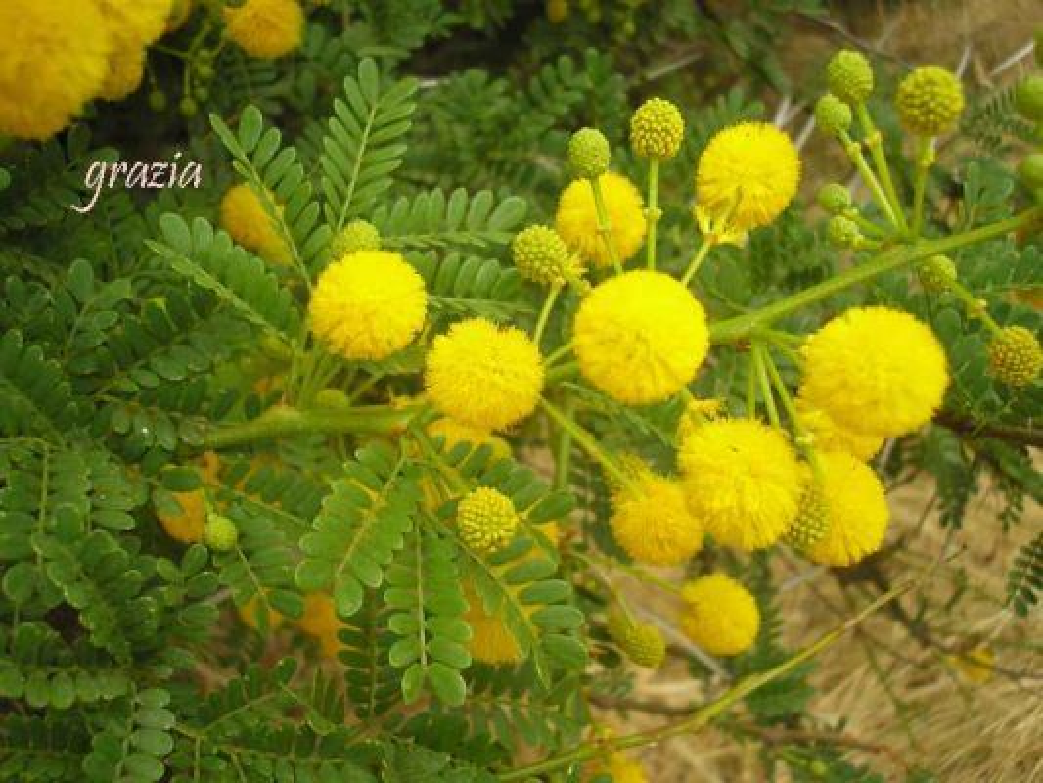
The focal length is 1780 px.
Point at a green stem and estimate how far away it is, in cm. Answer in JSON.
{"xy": [863, 275], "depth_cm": 15.2}
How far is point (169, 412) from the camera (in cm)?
16.7
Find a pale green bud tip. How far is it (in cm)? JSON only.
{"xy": [930, 100], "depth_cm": 14.8}
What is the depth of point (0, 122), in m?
0.156
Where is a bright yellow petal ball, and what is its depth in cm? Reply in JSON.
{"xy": [875, 372], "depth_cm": 14.2}
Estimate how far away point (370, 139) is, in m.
0.179
